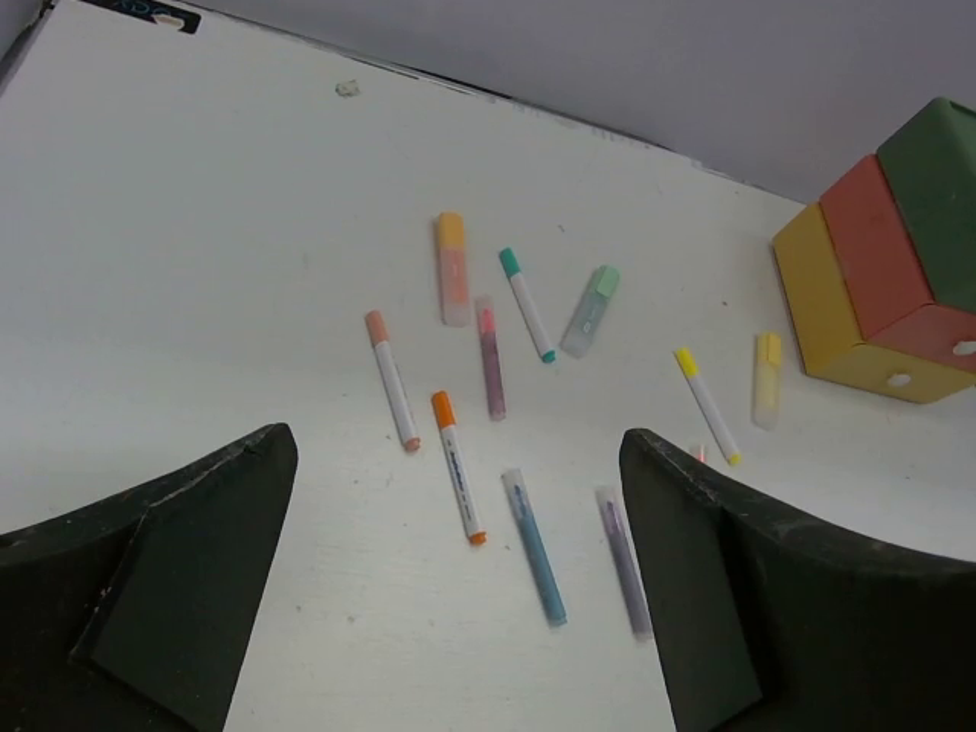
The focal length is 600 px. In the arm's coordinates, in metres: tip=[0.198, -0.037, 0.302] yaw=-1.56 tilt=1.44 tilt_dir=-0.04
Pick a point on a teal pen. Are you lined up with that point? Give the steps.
Teal pen: at (513, 481)
Going straight down, the gripper lands at: (306, 618)
Error right in the picture ≈ 0.142 m
Error up in the picture ≈ 0.109 m
Picture right, in the arm's axes = (cos(yaw), sin(yaw)) = (cos(-1.56), sin(-1.56)) = (0.011, -1.000)
Picture up, in the arm's axes = (-sin(yaw), cos(yaw)) = (1.000, 0.011)
Move = error right · picture right + error up · picture up = 0.142 · (0.011, -1.000) + 0.109 · (1.000, 0.011) = (0.111, -0.141) m
New position = tip + move = (0.198, -0.037) + (0.111, -0.141) = (0.309, -0.178) m
Length of the move = √(0.111² + (-0.141)²) = 0.179 m
Lined up (within 0.02 m)? 0.179 ≥ 0.02, so no
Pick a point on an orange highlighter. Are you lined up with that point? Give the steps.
Orange highlighter: at (455, 301)
Going straight down, the gripper lands at: (306, 618)
Error right in the picture ≈ 0.087 m
Error up in the picture ≈ 0.266 m
Picture right, in the arm's axes = (cos(yaw), sin(yaw)) = (cos(-1.56), sin(-1.56)) = (0.011, -1.000)
Picture up, in the arm's axes = (-sin(yaw), cos(yaw)) = (1.000, 0.011)
Move = error right · picture right + error up · picture up = 0.087 · (0.011, -1.000) + 0.266 · (1.000, 0.011) = (0.267, -0.084) m
New position = tip + move = (0.198, -0.037) + (0.267, -0.084) = (0.465, -0.121) m
Length of the move = √(0.267² + (-0.084)²) = 0.280 m
Lined up (within 0.02 m)? 0.280 ≥ 0.02, so no
